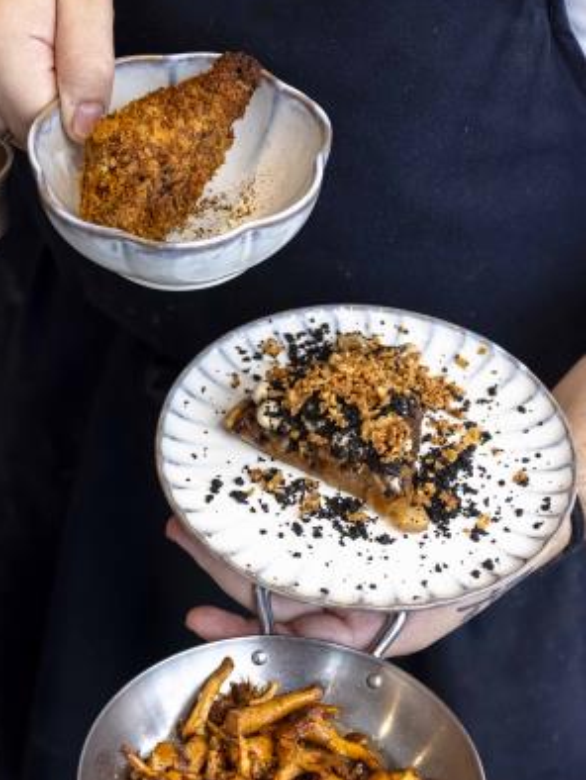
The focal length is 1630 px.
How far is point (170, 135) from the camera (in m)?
0.875
